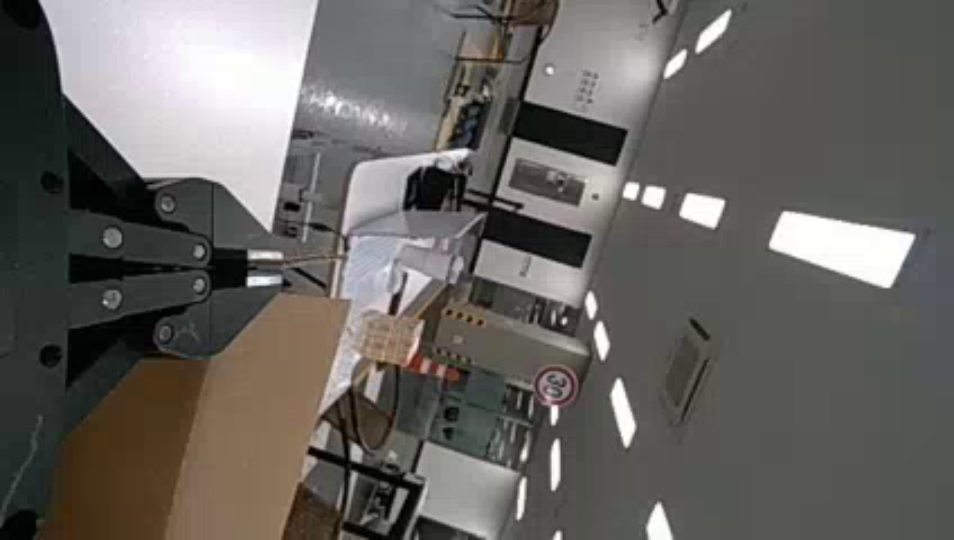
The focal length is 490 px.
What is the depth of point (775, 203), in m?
3.616
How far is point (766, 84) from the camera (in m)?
4.529
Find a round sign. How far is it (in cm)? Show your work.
Location: (554, 381)
Opposite edges: (534, 385), (577, 385)
Apparent size = 577 - 534 = 43 px
True size ≈ 43.7 cm
Distance = focal length × true size / apparent size = 490 × 43.7 / 43 = 498.0 cm
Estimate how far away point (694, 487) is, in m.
3.446
